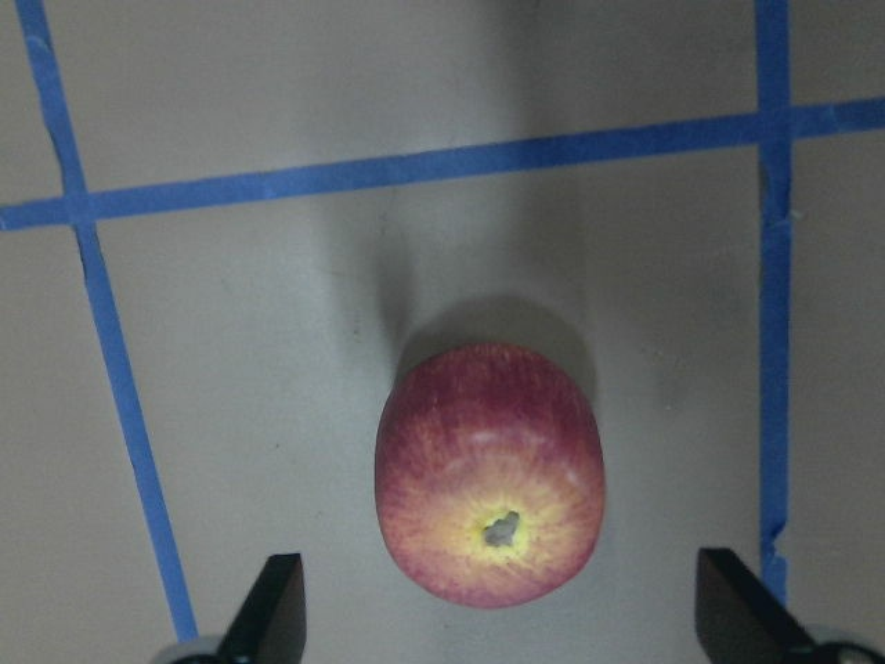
- Ignore everything else; how wide is the maroon apple?
- It's about 6.6 cm across.
- Give me the depth of the maroon apple.
- 17.4 cm, roughly.
